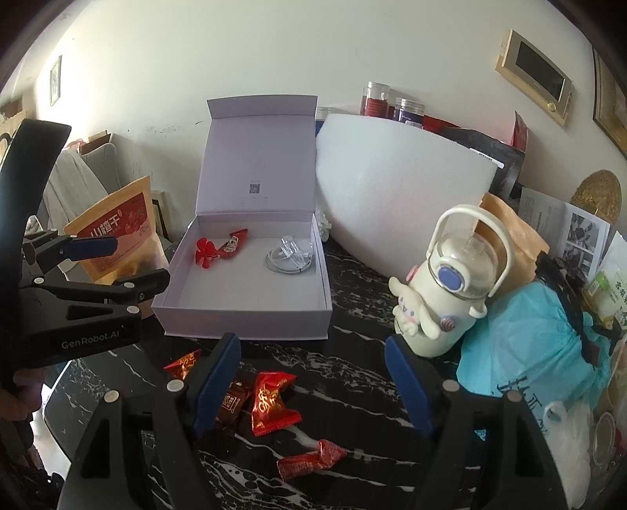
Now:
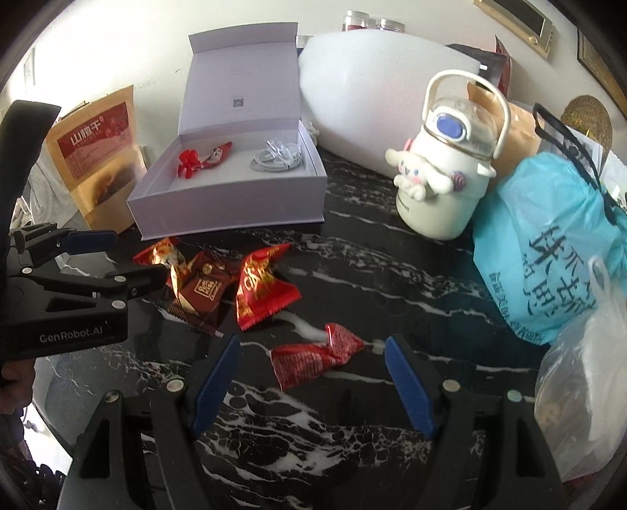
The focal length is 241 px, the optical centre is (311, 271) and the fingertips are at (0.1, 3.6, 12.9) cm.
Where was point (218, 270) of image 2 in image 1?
[236, 386]
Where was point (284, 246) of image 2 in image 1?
[291, 377]
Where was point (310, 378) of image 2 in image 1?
[304, 474]
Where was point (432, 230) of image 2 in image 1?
[422, 351]
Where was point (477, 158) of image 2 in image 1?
[471, 300]
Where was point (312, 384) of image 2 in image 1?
[305, 478]
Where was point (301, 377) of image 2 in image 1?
[298, 474]
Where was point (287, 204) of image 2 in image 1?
[296, 328]
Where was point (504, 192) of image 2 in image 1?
[492, 327]
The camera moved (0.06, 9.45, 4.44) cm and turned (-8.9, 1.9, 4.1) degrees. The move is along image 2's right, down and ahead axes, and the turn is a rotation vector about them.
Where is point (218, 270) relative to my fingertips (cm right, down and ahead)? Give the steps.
Match in image 1: (236, 386)
Lens distortion: too large to triangulate
Estimated depth ≈ 20.2 cm
Right of the camera ≈ -8.2 cm
Down from the camera ≈ -0.1 cm
Offset = (right, down, depth) - fingertips = (-8.2, -0.1, 20.2) - (0.1, 3.6, 12.9) = (-8.3, -3.7, 7.3) cm
Between the fingers? no
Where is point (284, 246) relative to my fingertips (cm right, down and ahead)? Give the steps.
Match in image 1: (291, 377)
Lens distortion: too large to triangulate
Estimated depth ≈ 19.8 cm
Right of the camera = (x - centre x) · depth / focal length = (284 - 311) · 19.8 / 241 = -2.2 cm
Down from the camera = (y - centre y) · depth / focal length = (246 - 271) · 19.8 / 241 = -2.1 cm
Offset = (right, down, depth) - fingertips = (-2.2, -2.1, 19.8) - (0.1, 3.6, 12.9) = (-2.3, -5.7, 6.9) cm
Between the fingers? no
